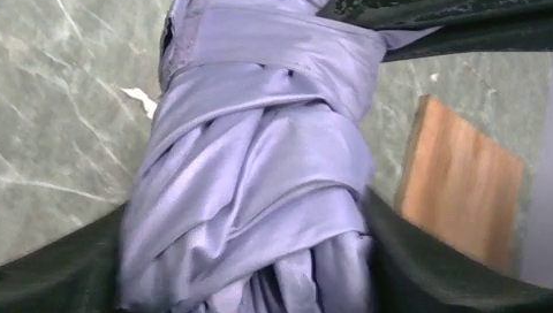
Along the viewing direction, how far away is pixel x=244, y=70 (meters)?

0.122 m.

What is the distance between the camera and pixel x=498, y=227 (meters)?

I'd estimate 0.651 m.

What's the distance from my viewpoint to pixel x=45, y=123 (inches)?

Its depth is about 13.2 in.

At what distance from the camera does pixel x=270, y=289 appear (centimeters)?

It's 9.8 cm away.

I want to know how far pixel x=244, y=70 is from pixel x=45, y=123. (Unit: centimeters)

25.8 cm or so.

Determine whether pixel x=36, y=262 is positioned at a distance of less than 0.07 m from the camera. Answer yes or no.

no

